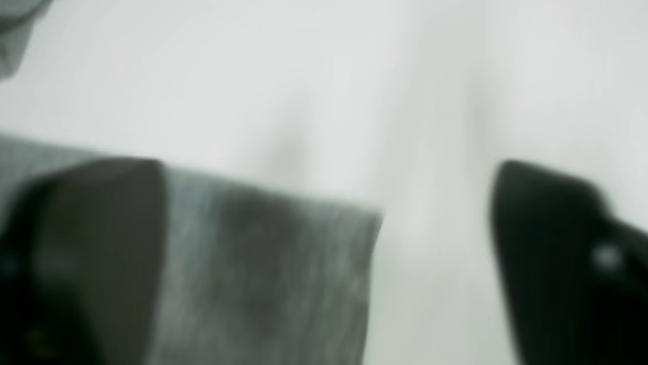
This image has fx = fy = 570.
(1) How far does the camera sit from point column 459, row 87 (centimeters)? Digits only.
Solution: 27.8
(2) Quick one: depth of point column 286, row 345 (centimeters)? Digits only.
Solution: 23.4
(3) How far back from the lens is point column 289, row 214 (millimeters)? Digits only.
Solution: 258
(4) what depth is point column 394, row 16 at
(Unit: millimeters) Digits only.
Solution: 300
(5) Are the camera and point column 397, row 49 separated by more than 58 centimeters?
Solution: No
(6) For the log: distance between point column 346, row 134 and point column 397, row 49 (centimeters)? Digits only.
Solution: 5.4
